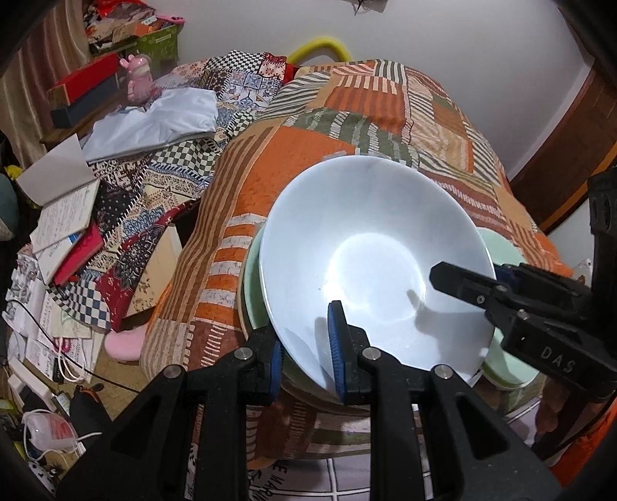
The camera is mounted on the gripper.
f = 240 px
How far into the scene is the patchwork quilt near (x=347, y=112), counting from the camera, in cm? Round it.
I'd say 37 cm.
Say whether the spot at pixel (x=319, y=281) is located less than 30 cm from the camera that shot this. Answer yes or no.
yes
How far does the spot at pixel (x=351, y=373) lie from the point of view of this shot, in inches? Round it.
Roughly 3 in from the viewpoint.
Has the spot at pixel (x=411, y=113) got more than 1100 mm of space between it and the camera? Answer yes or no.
no
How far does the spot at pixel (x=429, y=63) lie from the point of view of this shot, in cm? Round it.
Around 107 cm.
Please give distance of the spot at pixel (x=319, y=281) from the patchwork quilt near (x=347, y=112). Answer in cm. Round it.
It's about 35 cm.
